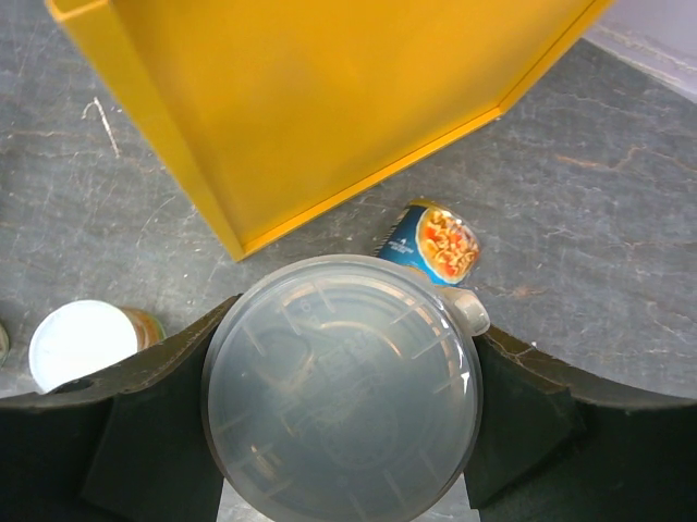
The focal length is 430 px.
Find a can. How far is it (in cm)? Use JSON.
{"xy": [429, 239], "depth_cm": 36.4}
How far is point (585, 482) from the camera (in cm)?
6.5
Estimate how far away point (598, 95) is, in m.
0.515
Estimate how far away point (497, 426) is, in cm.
9.6
